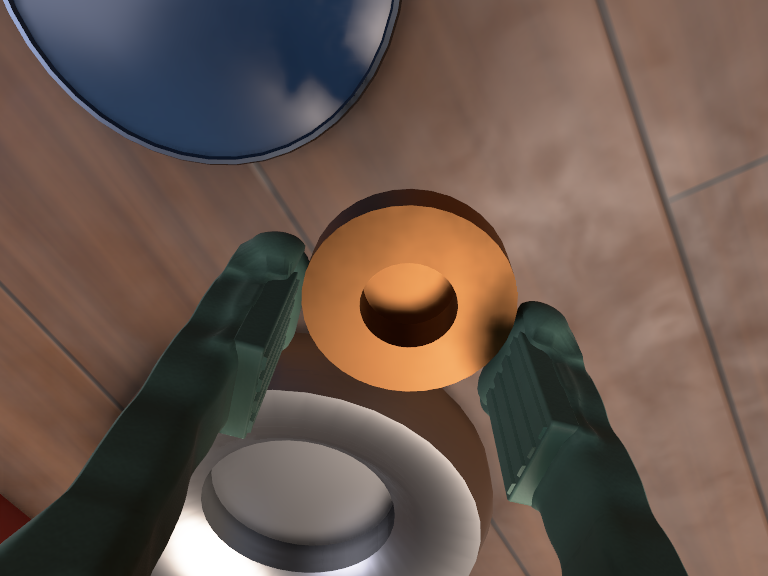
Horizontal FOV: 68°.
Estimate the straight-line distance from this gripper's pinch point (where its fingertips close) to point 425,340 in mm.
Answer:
8

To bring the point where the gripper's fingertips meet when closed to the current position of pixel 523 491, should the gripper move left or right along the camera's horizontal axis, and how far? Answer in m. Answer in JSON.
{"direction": "right", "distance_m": 0.023}

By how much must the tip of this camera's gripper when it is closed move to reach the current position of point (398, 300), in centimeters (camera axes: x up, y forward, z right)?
(0.6, 0.1, 0.0)

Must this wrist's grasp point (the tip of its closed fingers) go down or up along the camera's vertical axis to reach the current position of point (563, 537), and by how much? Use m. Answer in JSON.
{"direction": "down", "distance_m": 0.034}

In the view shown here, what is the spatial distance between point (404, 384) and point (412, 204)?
1.81 inches

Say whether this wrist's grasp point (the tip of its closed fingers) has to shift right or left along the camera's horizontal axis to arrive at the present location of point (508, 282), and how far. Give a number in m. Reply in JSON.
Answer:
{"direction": "right", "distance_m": 0.023}

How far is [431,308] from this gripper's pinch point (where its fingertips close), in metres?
0.009

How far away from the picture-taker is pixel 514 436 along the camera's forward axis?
0.113m

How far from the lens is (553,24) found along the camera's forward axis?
171 millimetres

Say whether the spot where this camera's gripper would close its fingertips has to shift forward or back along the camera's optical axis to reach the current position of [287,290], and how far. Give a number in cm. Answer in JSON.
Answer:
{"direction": "back", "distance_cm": 2.2}

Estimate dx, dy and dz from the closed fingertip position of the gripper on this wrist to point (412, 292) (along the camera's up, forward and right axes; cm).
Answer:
(0.8, 0.0, 0.3)

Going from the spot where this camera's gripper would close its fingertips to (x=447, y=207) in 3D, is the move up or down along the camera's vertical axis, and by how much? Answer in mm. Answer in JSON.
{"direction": "up", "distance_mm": 25}

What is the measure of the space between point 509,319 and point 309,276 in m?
0.045

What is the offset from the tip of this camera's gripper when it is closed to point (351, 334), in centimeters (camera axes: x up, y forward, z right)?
(-0.2, -0.5, -1.1)

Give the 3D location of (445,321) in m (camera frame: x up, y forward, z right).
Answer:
(-0.008, 0.133, 0.014)

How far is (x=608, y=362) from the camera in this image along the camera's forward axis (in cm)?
23.1

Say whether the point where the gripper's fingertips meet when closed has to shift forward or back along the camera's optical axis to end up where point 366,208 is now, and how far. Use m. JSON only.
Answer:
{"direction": "back", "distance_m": 0.017}

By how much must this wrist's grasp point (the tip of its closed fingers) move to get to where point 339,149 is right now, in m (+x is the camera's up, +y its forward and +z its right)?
(0.056, 0.058, -0.019)

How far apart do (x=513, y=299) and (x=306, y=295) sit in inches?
1.80

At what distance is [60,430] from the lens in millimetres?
264
